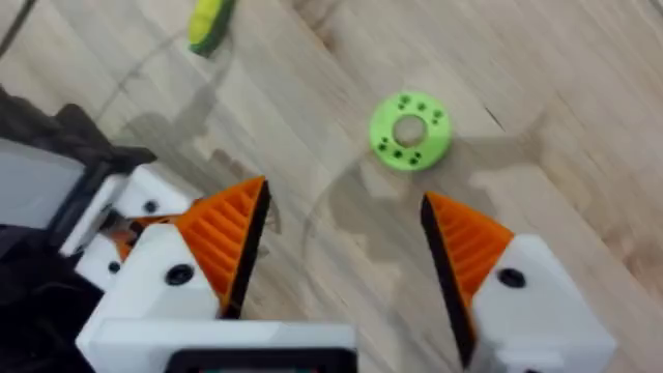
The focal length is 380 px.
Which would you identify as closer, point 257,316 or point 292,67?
point 292,67

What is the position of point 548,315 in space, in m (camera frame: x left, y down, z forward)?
(-0.058, 0.037, 0.103)

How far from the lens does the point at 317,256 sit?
0.47 m

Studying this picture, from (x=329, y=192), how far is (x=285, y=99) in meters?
0.12

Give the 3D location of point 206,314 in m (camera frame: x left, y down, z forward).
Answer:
(0.043, 0.045, 0.128)

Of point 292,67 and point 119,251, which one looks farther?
point 292,67

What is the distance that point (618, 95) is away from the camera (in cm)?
39.7

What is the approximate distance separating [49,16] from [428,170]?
526 mm

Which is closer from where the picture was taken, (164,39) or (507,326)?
(507,326)

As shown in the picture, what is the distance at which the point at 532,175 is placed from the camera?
41.8cm

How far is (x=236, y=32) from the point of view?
17.99 inches

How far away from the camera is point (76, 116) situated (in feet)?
1.62

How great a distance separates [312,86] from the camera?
44.8cm

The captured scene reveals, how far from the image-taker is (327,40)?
0.44 metres

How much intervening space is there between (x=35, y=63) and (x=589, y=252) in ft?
2.38

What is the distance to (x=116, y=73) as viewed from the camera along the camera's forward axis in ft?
1.60

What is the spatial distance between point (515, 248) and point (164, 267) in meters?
0.13
